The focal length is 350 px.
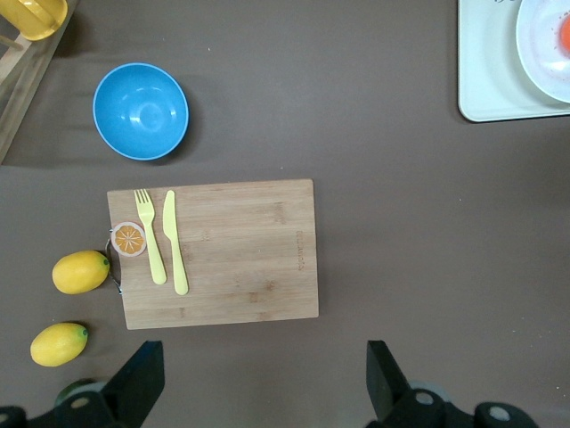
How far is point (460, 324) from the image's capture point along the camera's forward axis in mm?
620

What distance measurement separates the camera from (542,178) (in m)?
0.584

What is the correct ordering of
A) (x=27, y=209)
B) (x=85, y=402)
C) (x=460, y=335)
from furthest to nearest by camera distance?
(x=460, y=335)
(x=27, y=209)
(x=85, y=402)

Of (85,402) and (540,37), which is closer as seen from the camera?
(85,402)

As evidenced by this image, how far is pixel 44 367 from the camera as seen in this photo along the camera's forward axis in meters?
0.606

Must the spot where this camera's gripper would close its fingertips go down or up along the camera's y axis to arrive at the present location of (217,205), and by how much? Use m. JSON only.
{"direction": "up", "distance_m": 0.082}

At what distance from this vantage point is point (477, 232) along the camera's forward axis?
59.5 cm

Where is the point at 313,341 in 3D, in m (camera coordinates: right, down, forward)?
(0.047, 0.220, 0.616)

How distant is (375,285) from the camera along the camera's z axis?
60.3 cm

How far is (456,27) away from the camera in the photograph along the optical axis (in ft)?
1.775

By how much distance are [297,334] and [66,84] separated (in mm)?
557

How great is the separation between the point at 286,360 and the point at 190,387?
0.595 ft

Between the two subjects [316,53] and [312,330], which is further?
[312,330]

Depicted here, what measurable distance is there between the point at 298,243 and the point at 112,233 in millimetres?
304

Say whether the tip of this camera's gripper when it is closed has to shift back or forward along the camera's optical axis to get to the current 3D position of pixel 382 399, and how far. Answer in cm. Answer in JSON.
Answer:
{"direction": "back", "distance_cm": 4.2}

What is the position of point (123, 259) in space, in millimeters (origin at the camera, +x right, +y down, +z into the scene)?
(-272, 68, 568)

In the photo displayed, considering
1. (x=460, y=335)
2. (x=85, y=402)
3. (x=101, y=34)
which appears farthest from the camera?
(x=460, y=335)

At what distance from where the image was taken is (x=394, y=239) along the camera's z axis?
1.940 ft

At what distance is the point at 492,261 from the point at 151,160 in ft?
1.993

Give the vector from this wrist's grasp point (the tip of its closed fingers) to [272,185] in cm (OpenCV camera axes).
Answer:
(-1.5, -11.5, 39.5)

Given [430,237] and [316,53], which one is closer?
[316,53]

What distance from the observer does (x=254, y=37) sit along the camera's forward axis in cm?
53.3

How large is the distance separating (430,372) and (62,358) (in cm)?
63.3

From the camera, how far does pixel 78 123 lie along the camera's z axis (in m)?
0.544

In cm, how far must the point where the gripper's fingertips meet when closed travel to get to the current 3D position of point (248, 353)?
48.9

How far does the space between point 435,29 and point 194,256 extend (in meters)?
0.530

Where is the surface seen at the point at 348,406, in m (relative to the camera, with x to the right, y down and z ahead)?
(0.113, 0.350, 0.639)
